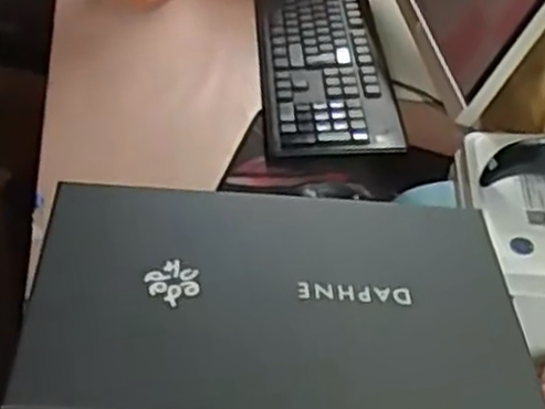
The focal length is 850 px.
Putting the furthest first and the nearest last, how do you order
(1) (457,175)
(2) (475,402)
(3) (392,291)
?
1. (1) (457,175)
2. (3) (392,291)
3. (2) (475,402)

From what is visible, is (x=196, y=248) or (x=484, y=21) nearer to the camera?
(x=196, y=248)

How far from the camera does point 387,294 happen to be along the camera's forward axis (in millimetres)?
545

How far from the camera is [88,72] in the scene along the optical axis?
1000 mm

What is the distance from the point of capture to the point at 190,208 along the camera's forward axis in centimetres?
56.9

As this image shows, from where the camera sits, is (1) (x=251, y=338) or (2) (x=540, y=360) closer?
(1) (x=251, y=338)

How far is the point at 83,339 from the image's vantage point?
0.490 meters

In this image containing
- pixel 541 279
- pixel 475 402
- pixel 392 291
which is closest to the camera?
pixel 475 402

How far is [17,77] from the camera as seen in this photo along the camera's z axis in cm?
141.2

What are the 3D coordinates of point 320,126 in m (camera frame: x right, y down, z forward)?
(0.052, -0.086, 0.925)

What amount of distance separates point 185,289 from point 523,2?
0.453 m

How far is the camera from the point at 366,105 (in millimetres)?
951

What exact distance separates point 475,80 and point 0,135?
948 millimetres

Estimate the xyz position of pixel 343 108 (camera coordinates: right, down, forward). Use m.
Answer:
(0.080, -0.108, 0.951)

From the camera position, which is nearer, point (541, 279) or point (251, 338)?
point (251, 338)

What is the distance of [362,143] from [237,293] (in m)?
0.410

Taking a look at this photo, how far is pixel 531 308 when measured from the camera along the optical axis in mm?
692

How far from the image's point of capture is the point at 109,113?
3.127ft

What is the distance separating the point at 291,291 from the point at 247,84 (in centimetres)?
47.7

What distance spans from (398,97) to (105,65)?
0.356 meters

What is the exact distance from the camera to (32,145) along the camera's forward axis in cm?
146.6

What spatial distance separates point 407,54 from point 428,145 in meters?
0.229

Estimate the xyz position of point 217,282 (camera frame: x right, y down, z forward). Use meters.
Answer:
(-0.034, 0.047, 0.534)
